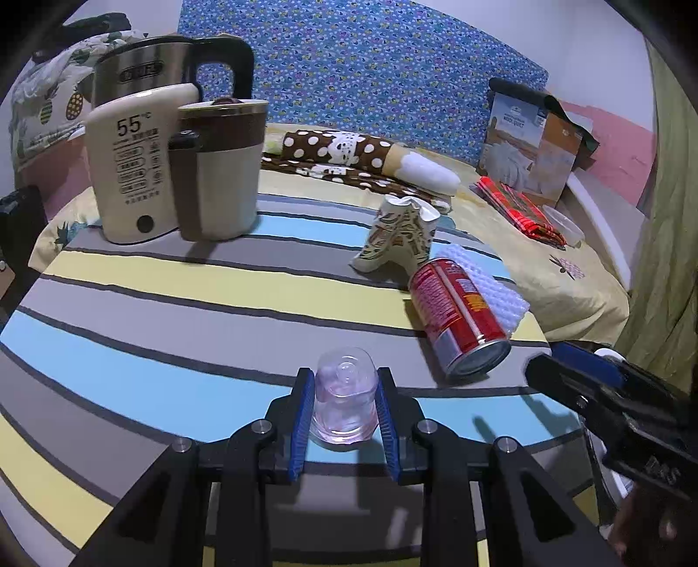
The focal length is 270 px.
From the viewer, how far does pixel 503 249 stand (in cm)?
53.4

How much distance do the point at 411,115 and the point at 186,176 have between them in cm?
127.4

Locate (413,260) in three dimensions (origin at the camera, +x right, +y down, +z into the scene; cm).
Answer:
(5.7, -3.9, 22.2)

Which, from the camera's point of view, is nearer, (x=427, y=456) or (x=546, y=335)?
(x=427, y=456)

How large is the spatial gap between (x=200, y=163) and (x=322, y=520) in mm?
254

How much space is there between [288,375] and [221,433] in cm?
5.4

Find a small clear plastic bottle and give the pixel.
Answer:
[344,399]

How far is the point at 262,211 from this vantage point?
29.2 centimetres

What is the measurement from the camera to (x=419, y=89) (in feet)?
3.032

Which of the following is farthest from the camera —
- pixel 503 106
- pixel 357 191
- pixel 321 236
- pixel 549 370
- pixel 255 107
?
pixel 503 106

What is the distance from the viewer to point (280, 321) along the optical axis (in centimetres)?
18.6

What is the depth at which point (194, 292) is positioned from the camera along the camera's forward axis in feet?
0.617

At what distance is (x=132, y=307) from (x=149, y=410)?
0.091m

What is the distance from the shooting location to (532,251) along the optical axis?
1.923 ft

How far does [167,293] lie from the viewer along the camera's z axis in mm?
181

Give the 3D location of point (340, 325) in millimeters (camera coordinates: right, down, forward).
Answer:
(-5, 14, 194)

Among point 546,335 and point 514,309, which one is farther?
point 546,335

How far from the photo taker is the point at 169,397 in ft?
0.417
